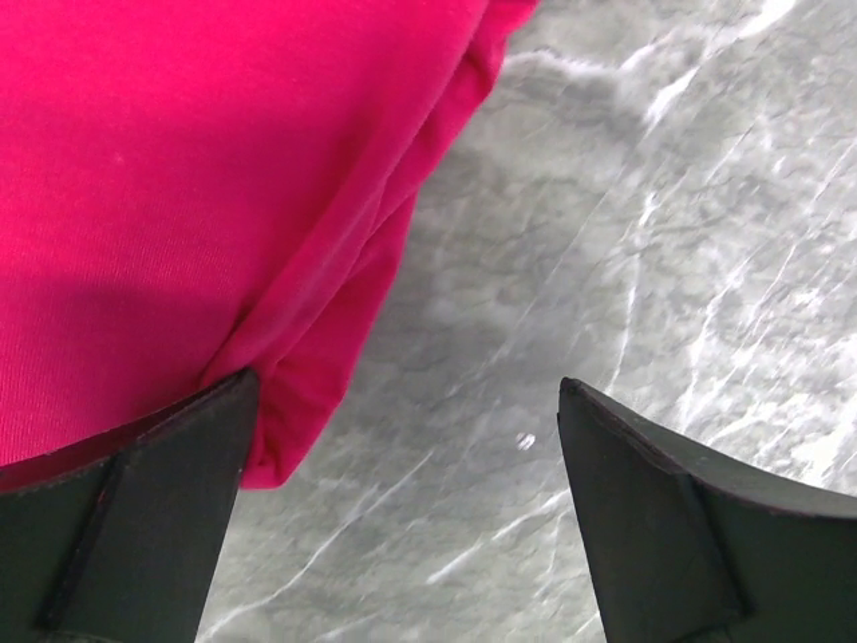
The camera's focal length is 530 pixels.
Determine the axial distance between the fingertips and the cloth near (216, 164). Tell me briefly.
=> Something like 3.4 cm.
Which way, and how far, should the hand shift sideways to be centered on the cloth near (216, 164)? Tell me briefly.
=> Estimate: 4.8 cm to the left.
